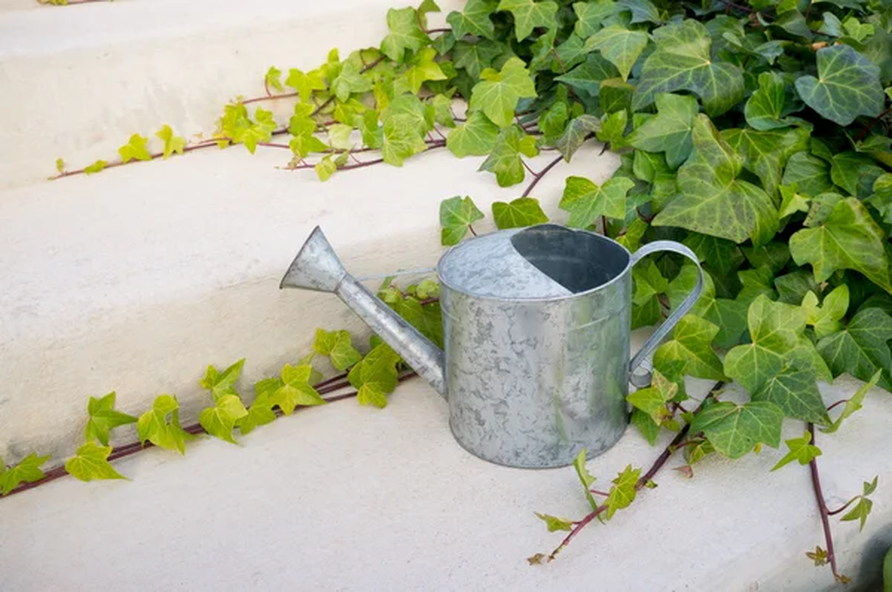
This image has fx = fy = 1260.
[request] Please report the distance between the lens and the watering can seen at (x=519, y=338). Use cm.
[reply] 87 cm, roughly.
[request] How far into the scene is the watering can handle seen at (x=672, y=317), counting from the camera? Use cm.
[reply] About 91 cm from the camera.
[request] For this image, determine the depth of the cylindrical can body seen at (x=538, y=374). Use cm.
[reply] Maybe 87 cm.
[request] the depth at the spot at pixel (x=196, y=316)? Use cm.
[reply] I'd estimate 97 cm.
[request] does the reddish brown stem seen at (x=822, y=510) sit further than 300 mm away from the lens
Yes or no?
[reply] yes
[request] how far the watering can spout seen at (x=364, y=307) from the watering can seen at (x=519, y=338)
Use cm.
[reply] Approximately 12 cm.
